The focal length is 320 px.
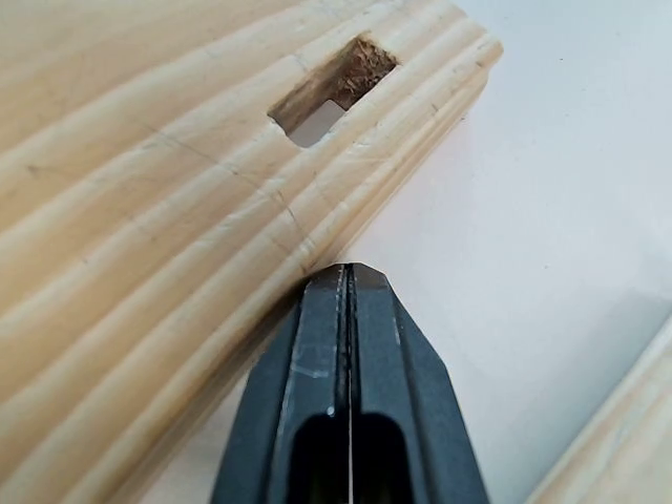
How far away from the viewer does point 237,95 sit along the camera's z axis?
8.6 cm

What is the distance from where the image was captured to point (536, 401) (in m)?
0.097

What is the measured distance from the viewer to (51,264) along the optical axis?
0.066 metres

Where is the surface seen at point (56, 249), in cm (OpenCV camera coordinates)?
(-6.1, -0.2, 6.7)

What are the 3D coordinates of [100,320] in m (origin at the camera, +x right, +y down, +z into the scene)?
(-0.050, 0.013, 0.065)

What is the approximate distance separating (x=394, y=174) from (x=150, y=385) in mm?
80

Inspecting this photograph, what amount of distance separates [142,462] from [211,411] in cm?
2.1

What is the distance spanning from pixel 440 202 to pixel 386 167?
0.107ft

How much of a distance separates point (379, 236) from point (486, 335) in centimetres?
4.7

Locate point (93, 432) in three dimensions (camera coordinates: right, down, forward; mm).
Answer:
(-48, 33, 61)

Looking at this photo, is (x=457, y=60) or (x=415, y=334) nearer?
(x=415, y=334)

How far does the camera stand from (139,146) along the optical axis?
77mm

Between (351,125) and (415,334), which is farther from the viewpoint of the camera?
(351,125)

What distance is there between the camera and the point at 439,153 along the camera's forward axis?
4.75 inches

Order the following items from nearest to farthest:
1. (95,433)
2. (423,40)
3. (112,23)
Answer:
(95,433)
(112,23)
(423,40)

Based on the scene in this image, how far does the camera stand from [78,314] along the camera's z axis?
65 mm

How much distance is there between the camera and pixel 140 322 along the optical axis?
2.65 inches

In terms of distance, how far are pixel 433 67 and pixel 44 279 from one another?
0.118 metres

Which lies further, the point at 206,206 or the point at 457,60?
the point at 457,60

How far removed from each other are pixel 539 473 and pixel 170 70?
0.150 metres

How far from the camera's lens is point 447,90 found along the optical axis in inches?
4.03

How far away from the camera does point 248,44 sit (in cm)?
9.1

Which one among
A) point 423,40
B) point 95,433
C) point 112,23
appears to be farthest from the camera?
point 423,40
